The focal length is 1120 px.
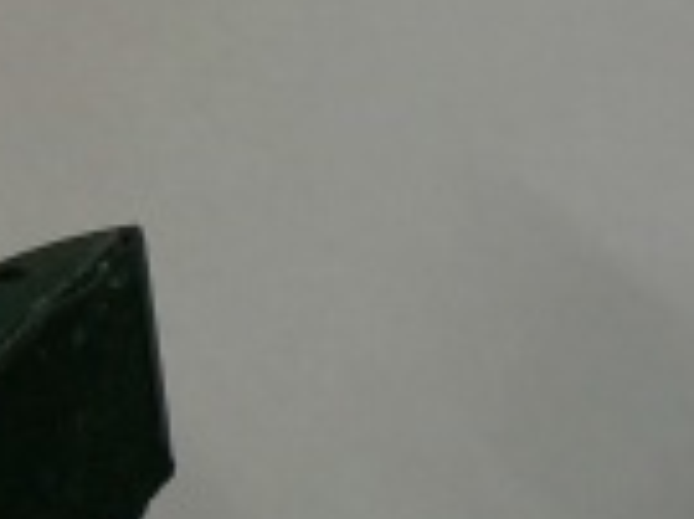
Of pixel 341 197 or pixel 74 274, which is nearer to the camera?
pixel 74 274

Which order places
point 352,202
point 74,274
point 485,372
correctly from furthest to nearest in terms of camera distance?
point 352,202 → point 485,372 → point 74,274

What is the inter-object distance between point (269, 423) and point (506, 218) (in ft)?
0.14

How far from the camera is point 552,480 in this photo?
0.14 metres

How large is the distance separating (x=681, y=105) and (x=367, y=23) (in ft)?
0.18

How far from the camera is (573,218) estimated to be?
15.3cm

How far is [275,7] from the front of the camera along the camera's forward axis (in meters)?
0.19

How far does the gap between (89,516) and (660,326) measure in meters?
0.08

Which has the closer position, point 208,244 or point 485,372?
point 485,372

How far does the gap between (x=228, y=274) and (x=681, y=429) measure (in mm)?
69

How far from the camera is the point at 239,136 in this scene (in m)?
0.18

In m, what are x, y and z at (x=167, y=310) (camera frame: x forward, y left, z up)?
(0.169, 0.024, -0.007)

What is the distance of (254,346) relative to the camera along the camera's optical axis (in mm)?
162

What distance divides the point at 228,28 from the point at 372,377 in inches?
2.84

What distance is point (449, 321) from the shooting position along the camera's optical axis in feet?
0.50

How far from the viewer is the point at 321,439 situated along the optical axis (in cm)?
15.1

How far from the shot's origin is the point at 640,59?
16.2 centimetres

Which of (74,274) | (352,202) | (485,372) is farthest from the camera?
(352,202)

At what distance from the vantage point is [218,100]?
187mm

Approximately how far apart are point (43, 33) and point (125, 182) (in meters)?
0.04

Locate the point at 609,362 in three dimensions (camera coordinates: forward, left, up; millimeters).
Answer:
(141, -34, -13)

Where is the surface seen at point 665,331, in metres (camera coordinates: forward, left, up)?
(0.140, -0.041, -0.010)

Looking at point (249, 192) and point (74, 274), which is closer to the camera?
point (74, 274)
